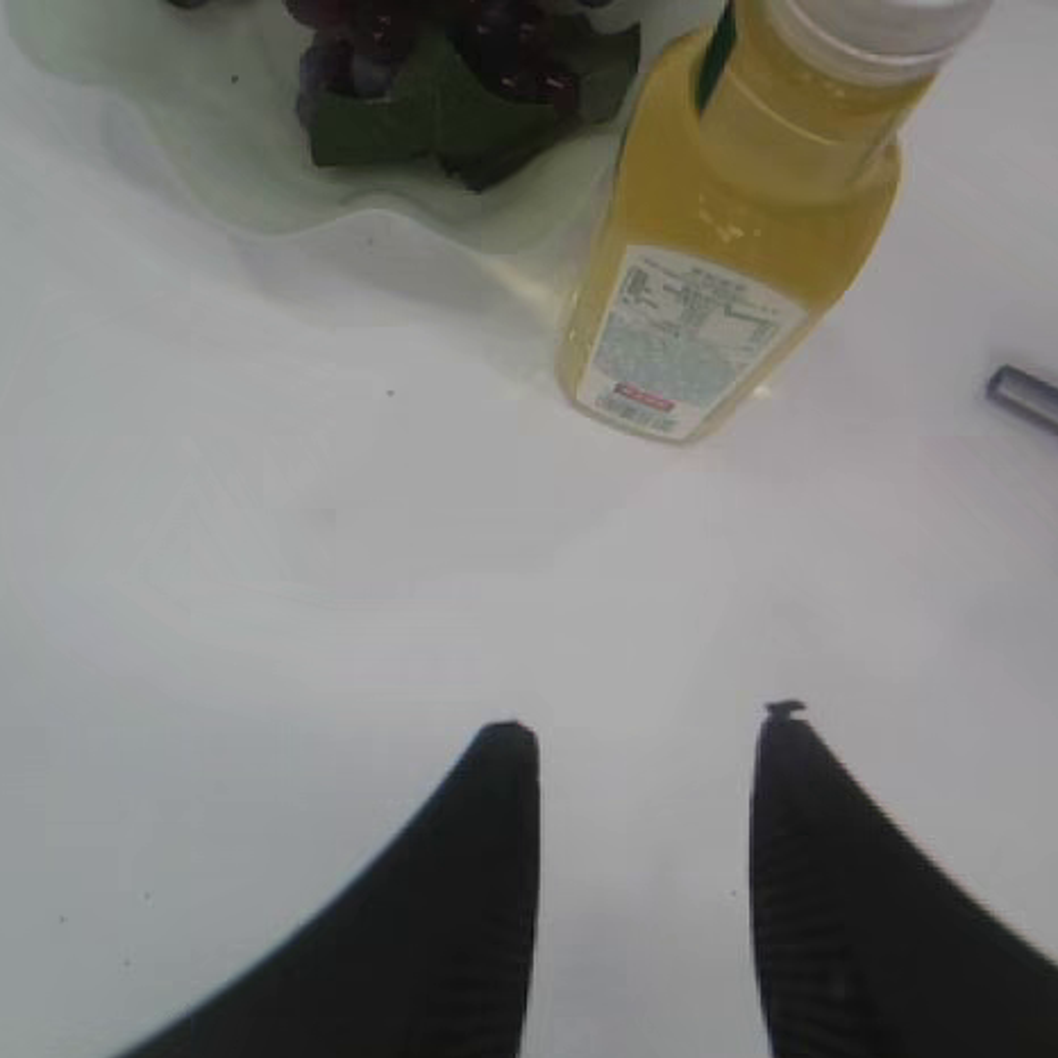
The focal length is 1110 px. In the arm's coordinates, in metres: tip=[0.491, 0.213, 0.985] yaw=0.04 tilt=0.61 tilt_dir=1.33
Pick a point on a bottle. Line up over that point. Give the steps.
Bottle: at (739, 214)
Going straight down, the gripper lands at: (497, 768)
Gap right in the picture ≈ 0.036 m
Gap up in the picture ≈ 0.114 m
Picture right, in the arm's axes = (cos(yaw), sin(yaw)) = (cos(0.04), sin(0.04)) = (0.999, 0.040)
Picture up, in the arm's axes = (-sin(yaw), cos(yaw)) = (-0.040, 0.999)
Move = gap right × picture right + gap up × picture up = 0.036 × (0.999, 0.040) + 0.114 × (-0.040, 0.999) = (0.031, 0.115) m
New position = tip + move = (0.491, 0.213) + (0.031, 0.115) = (0.522, 0.328) m
Length of the move = √(0.031² + 0.115²) = 0.119 m
Already lined up (within 0.02 m)? 0.119 ≥ 0.02, so no
